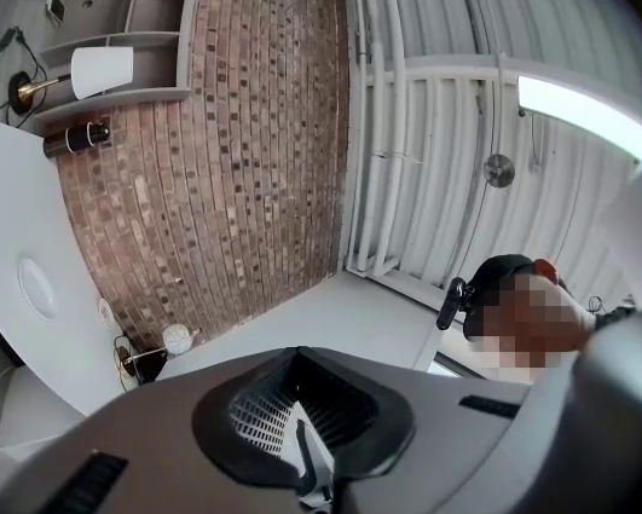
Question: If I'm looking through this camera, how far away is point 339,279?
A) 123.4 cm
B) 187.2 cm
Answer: B)

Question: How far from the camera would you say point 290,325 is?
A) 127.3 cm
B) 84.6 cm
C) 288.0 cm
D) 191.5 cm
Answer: A)

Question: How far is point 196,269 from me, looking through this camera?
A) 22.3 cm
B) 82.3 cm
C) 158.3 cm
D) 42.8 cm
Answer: B)

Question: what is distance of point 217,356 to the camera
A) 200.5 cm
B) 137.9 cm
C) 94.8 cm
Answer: C)

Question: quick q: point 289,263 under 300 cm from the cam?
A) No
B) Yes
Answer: B)

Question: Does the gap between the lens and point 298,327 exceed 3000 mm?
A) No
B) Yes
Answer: A)

